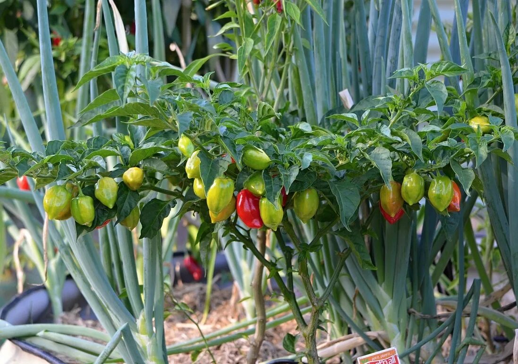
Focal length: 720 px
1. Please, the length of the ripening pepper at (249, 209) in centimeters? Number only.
4.5
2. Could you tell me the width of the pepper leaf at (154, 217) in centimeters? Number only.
2.9
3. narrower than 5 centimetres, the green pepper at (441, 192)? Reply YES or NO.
YES
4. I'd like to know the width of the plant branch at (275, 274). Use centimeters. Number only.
0.8
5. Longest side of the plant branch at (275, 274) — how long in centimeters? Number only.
15.7
